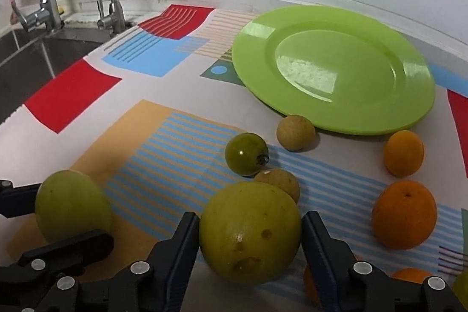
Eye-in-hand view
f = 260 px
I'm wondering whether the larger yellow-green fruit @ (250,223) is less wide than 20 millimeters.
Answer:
No.
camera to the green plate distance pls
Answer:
Roughly 263 millimeters.
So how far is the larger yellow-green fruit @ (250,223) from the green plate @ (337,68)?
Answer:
Roughly 219 millimeters.
